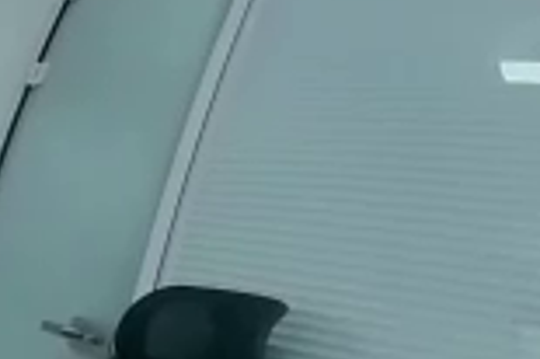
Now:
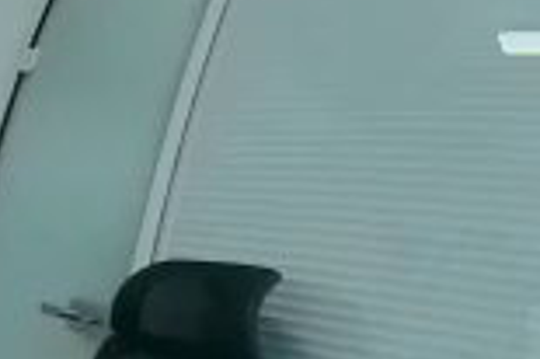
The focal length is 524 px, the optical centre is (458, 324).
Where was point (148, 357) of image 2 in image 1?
out of view
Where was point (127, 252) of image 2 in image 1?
[131, 273]
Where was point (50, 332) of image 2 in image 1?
[51, 350]
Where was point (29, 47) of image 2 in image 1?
[37, 61]
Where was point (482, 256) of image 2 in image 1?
[483, 286]
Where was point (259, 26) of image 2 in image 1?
[265, 52]
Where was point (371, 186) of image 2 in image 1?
[374, 215]
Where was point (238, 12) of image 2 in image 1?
[245, 37]
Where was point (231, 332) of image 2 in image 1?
out of view
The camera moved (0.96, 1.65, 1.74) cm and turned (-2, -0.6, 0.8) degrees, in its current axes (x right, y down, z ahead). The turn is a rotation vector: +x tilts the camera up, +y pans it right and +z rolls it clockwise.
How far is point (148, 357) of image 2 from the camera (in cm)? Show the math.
Match in image 1: out of view, so can't triangulate
Estimated depth: about 79.3 cm
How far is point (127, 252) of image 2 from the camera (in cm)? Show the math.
Match in image 1: (131, 273)
Lens distortion: too large to triangulate
Estimated depth: about 99.4 cm
